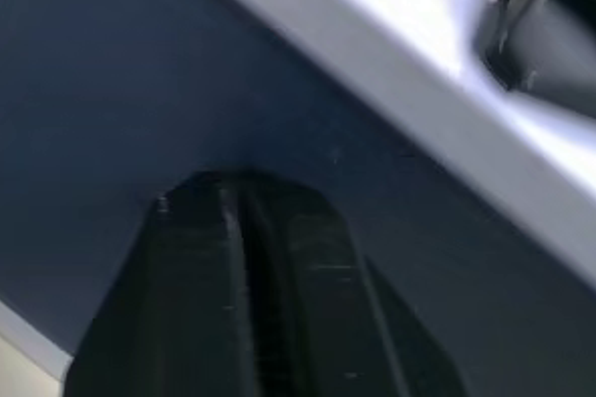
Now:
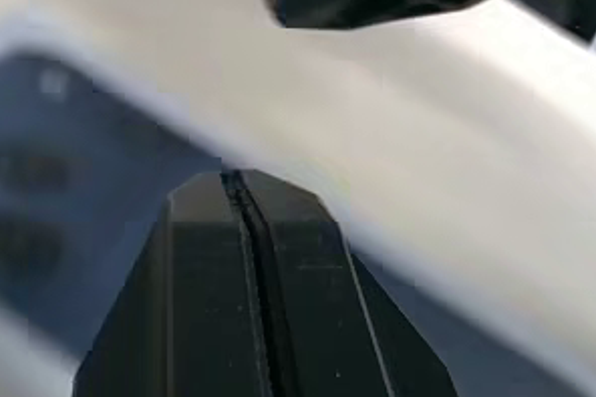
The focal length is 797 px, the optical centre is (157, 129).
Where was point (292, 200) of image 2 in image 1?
on the gripper
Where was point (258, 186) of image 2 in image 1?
on the gripper
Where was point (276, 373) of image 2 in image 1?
on the gripper
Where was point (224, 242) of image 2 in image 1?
on the gripper
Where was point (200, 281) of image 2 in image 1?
on the gripper
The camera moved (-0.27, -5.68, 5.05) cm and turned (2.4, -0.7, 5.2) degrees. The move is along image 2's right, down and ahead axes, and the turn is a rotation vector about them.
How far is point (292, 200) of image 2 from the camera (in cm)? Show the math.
Match in image 1: it moves with the camera, so can't triangulate
Depth by eye: about 8.1 cm
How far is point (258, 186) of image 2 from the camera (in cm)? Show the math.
Match in image 1: it moves with the camera, so can't triangulate
Depth by eye: about 8.4 cm
